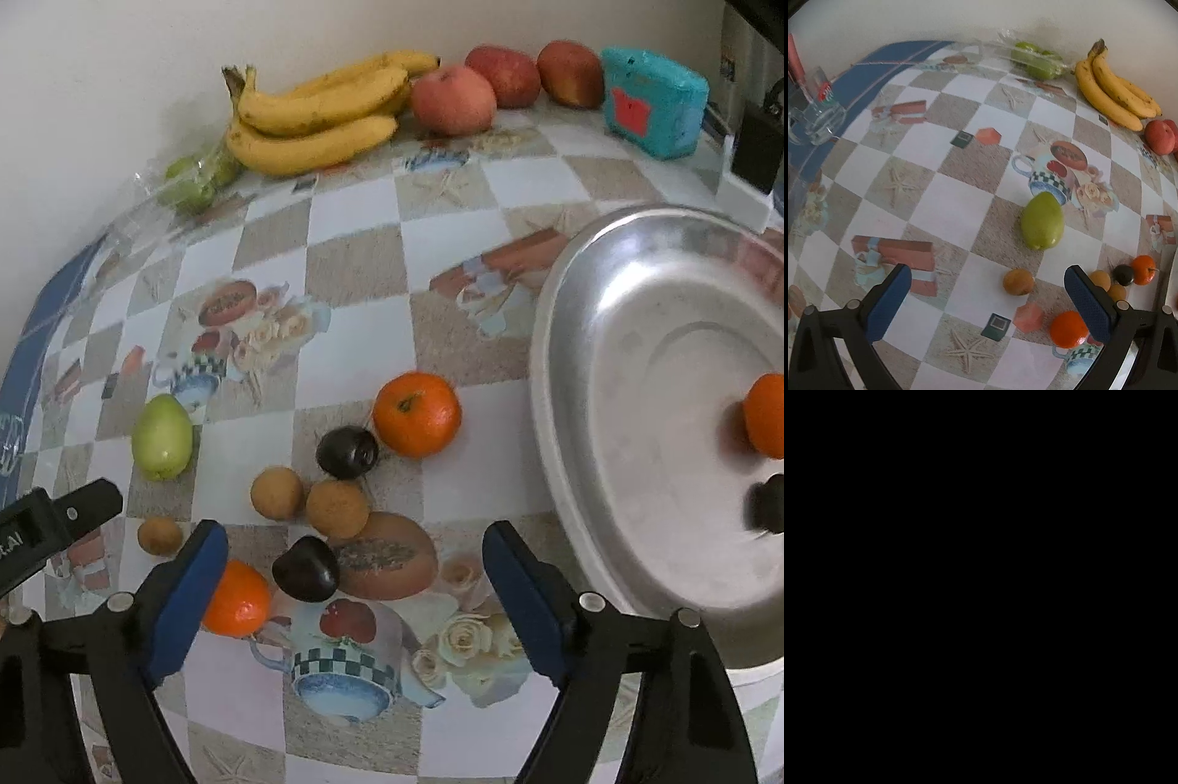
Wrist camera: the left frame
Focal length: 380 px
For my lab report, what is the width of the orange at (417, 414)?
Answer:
about 3.6 cm
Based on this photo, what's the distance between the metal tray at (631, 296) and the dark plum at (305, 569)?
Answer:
about 20.8 cm
